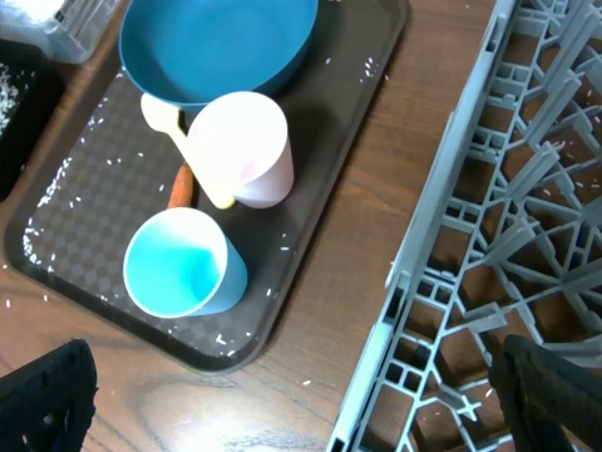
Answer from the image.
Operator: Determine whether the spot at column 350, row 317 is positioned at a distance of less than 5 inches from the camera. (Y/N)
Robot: N
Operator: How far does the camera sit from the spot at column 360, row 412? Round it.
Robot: About 9 inches from the camera.
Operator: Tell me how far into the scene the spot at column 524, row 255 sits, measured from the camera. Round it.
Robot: Around 12 inches.
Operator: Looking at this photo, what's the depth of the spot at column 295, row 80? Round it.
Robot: Roughly 16 inches from the viewpoint.
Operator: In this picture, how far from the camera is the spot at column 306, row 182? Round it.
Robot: About 14 inches from the camera.
